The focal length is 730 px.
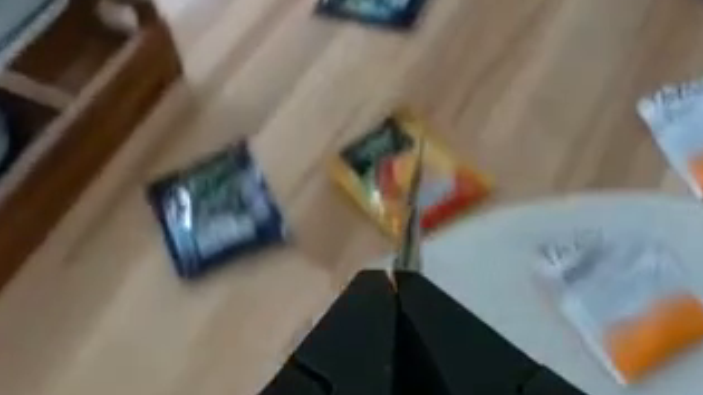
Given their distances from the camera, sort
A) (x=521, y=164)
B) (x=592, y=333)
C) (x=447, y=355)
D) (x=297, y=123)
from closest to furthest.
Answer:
(x=447, y=355) → (x=592, y=333) → (x=521, y=164) → (x=297, y=123)

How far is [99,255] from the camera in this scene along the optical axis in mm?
403

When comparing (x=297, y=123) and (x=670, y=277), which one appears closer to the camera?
(x=670, y=277)

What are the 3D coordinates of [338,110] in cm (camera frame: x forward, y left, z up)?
(44.9, 0.9, 5.4)

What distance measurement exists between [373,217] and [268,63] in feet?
0.47

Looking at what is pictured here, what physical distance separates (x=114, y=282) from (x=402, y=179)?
0.17 meters

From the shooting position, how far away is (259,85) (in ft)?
1.53

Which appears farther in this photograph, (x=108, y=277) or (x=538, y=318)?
(x=108, y=277)

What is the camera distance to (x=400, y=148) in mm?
421

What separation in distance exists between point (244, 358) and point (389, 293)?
0.916 feet

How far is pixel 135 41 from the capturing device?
0.43 meters

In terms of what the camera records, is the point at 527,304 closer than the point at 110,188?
Yes

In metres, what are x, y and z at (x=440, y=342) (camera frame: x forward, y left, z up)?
(0.081, -0.010, -0.016)

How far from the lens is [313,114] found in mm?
448

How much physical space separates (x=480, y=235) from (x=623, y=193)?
0.270 feet

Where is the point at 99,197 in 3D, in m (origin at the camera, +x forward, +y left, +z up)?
(0.427, 0.150, 0.000)

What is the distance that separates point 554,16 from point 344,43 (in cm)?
14.0

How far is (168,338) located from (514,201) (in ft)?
0.65

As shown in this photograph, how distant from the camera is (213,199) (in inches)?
16.24

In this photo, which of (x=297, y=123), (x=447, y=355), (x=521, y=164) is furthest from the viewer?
(x=297, y=123)

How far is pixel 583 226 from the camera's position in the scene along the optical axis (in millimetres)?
384

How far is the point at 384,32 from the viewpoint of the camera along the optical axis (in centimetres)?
48.4

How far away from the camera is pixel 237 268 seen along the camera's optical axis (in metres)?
0.39
